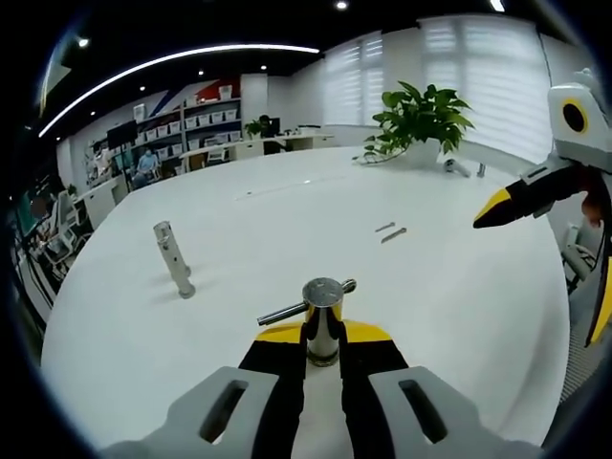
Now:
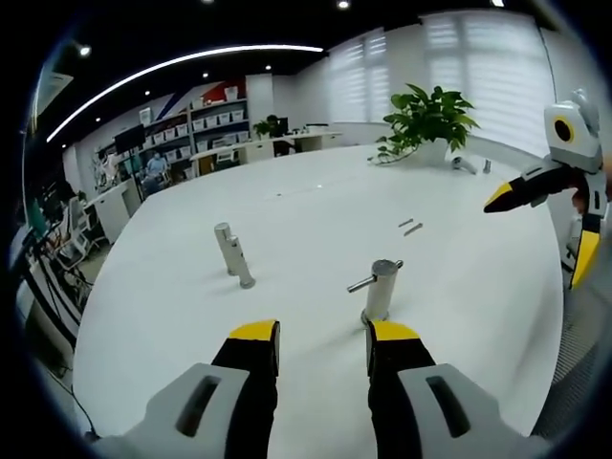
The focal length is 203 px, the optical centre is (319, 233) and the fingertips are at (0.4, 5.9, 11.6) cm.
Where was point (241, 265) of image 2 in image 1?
[178, 271]
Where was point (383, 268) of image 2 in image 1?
[320, 292]
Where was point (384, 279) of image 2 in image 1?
[319, 310]
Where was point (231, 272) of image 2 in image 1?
[173, 277]
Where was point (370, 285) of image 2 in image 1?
[302, 312]
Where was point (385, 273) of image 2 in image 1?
[322, 300]
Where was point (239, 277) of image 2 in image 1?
[177, 286]
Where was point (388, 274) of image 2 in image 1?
[327, 303]
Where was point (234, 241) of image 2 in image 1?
[166, 243]
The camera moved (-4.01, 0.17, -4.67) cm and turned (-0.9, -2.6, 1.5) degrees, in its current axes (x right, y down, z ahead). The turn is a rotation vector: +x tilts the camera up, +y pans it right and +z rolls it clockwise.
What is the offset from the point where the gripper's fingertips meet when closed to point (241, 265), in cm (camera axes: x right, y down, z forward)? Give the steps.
Match in image 1: (178, 271)
Lens distortion: too large to triangulate
Estimated depth ≈ 20.5 cm
Right of the camera ≈ -8.4 cm
Down from the camera ≈ 3.5 cm
From the fingertips = (right, down, depth) − fingertips = (-8.4, 3.5, 20.5) − (0.4, 5.9, 11.6) = (-8.8, -2.4, 8.9) cm
Would the fingertips close on that exact spot? no
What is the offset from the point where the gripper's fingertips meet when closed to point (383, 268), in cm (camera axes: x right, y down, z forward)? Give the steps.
Match in image 1: (320, 292)
Lens distortion: small
Without the rotation = (320, 292) rotated by (0.9, 2.6, -1.5) degrees = (331, 288)
Parallax in x = 331 − 383 = -52 px
Pixels from centre = 331 − 319 = 12 px
Depth = (focal length × move right − pixels from centre × move ahead) / parallax = (203 × (-4.01) − 12 × (-4.67)) / (-52) = (-814.03 − (-56.04)) / (-52) = -757.99 / (-52) = 14.6 cm
Right of the camera ≈ 4.8 cm
Down from the camera ≈ 2.6 cm
From the fingertips = (right, down, depth) − fingertips = (4.8, 2.6, 14.6) − (0.4, 5.9, 11.6) = (4.4, -3.3, 3.0) cm
Would the fingertips close on that exact spot? no
